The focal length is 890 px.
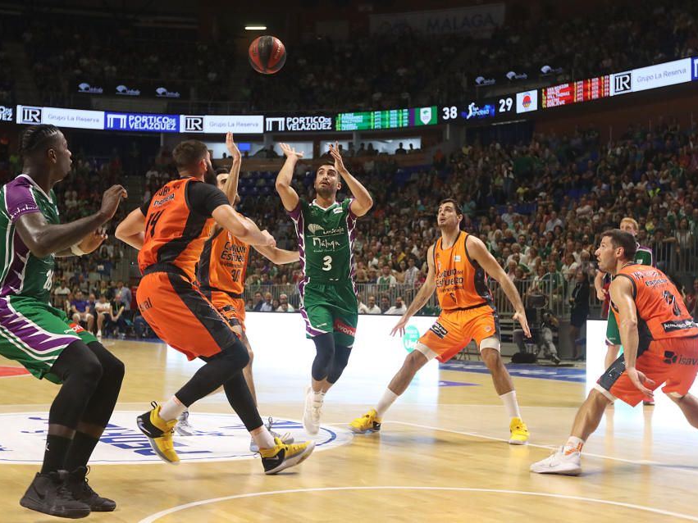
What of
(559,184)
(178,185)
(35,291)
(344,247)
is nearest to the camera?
(35,291)

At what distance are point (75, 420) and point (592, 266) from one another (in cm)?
1385

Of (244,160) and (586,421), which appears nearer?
(586,421)

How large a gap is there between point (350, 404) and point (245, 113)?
26328 millimetres

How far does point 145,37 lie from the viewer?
128 feet

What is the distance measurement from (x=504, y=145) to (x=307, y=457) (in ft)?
88.9

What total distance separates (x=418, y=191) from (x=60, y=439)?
26481mm

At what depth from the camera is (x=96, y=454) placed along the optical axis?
20.7 feet

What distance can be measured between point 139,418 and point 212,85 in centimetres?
3249

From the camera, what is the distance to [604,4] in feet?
102

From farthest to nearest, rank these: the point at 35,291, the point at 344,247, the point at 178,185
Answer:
the point at 344,247
the point at 178,185
the point at 35,291

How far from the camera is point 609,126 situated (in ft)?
96.3

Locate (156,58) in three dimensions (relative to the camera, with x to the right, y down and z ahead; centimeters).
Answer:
(-801, -844, 3718)

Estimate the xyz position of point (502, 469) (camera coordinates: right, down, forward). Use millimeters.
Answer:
(1041, 1411, 6055)

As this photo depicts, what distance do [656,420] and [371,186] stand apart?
2334 cm

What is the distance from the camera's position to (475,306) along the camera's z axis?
7.96 m

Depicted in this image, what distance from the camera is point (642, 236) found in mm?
18349

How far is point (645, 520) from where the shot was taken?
453 centimetres

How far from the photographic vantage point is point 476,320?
25.8ft

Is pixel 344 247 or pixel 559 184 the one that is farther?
pixel 559 184

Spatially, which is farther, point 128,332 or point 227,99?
point 227,99

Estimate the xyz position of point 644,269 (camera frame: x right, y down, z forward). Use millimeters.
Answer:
(2128, 56, 6423)

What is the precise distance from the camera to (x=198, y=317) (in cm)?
542
